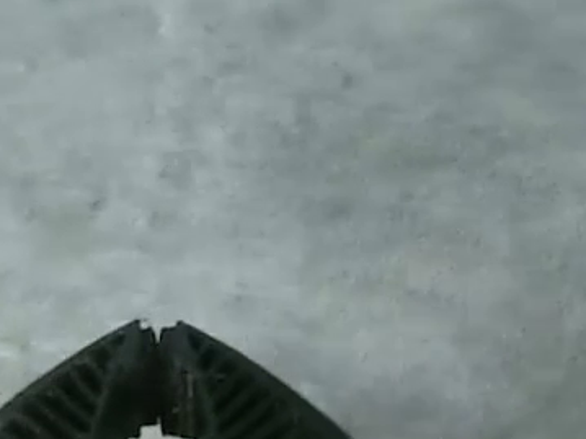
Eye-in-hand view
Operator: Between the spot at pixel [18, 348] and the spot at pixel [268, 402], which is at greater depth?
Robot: The spot at pixel [18, 348] is more distant.
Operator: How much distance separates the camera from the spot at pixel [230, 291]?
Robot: Depth: 160 millimetres.
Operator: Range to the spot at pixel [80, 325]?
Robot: It's about 157 millimetres away.
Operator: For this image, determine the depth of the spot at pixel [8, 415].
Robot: It's roughly 101 millimetres from the lens.
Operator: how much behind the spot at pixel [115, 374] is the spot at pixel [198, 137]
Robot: That's about 40 millimetres.
